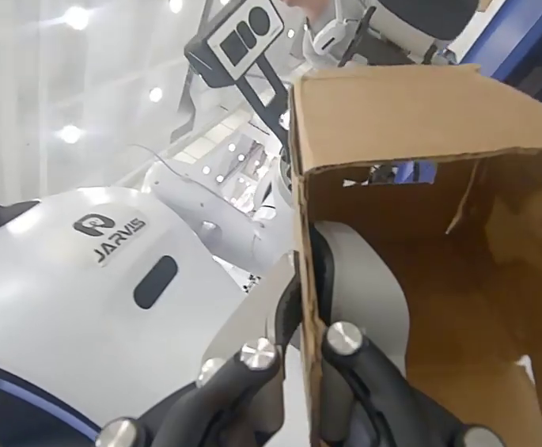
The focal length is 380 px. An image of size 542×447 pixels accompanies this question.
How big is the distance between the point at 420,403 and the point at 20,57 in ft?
15.265

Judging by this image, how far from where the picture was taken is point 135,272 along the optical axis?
34.2 cm

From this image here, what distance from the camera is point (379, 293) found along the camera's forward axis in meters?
0.099

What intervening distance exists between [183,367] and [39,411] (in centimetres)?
11.8

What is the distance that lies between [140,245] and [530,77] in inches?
47.86

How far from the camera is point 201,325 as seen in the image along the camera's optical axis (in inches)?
14.60

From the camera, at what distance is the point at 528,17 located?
929 mm

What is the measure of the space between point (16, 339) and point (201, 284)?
172 millimetres

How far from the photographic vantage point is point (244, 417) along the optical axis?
78 mm

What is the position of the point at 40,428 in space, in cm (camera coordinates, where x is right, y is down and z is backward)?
(-18.8, 16.7, -29.7)

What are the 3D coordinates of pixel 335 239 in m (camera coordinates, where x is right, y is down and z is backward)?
(0.021, 0.005, -0.115)

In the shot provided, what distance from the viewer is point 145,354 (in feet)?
1.055

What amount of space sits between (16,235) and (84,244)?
0.066 m

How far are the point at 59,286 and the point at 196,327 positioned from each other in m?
0.127

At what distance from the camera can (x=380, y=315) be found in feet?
0.321

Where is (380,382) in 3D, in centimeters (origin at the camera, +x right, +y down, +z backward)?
(2.3, 3.3, -7.5)

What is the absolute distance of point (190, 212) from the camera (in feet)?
1.915

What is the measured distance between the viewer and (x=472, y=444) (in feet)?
0.212
